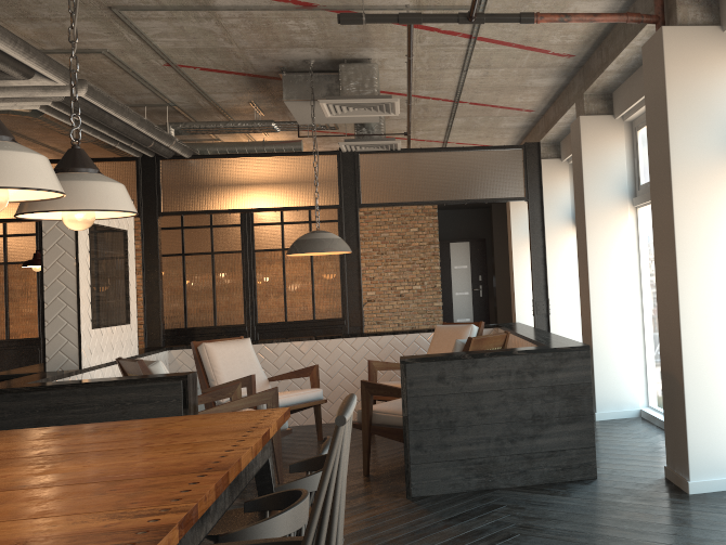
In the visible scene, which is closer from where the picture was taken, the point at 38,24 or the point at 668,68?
the point at 668,68

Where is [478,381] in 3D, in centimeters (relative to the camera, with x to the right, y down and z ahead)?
(71, 67, 550)

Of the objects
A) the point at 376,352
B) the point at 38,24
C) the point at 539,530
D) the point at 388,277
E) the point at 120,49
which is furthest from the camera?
the point at 388,277

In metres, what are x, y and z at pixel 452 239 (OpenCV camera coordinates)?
(1.69, -0.61, 17.05)

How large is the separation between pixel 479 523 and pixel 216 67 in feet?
14.8

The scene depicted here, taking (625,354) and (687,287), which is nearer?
(687,287)

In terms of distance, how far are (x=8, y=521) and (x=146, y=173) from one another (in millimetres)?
7882

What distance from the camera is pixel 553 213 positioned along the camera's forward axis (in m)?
10.4

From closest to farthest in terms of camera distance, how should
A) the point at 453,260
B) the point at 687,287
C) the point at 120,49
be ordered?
the point at 687,287 → the point at 120,49 → the point at 453,260

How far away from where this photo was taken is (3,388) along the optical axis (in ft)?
18.5

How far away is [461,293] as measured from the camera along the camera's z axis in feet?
55.6

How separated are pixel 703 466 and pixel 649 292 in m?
2.81

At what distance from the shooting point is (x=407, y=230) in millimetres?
14505

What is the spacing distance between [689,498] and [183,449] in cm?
293

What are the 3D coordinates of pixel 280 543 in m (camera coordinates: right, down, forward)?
(-0.17, 0.60, 2.11)

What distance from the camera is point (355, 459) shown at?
6.93 meters

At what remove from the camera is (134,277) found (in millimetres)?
8113

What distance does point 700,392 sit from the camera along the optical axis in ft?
15.9

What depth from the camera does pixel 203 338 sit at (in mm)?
10882

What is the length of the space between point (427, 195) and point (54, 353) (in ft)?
13.8

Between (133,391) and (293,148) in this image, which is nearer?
(133,391)

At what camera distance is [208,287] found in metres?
10.9

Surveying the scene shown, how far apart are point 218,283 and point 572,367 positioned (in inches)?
242
